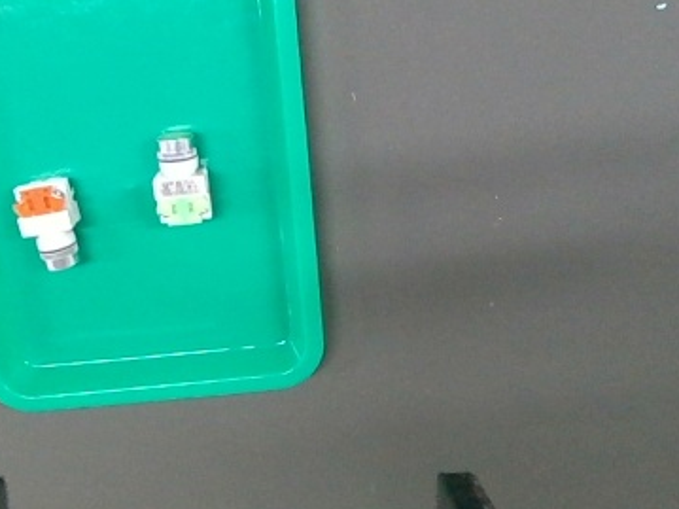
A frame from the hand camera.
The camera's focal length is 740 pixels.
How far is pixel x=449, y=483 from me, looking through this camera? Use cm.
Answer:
15cm
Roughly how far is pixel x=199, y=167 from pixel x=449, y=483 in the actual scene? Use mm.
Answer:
398mm
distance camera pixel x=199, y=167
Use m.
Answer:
0.51m
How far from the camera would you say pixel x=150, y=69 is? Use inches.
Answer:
20in
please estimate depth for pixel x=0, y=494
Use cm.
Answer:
14cm
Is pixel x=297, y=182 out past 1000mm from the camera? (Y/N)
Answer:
N
